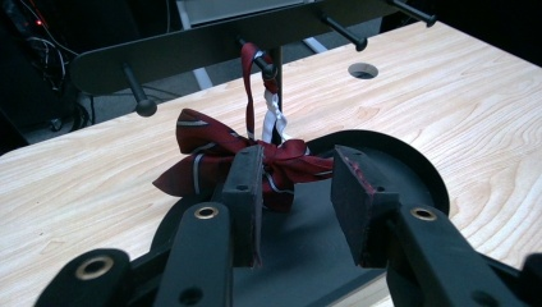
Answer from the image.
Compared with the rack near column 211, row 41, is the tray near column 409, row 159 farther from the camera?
yep
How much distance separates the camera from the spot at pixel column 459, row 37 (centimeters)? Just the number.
52.4
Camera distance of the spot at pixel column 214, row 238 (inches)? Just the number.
2.4
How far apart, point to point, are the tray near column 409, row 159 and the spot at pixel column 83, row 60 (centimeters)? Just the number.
31.7
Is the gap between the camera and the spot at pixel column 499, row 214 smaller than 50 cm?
yep
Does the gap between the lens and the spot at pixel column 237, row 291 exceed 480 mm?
nope
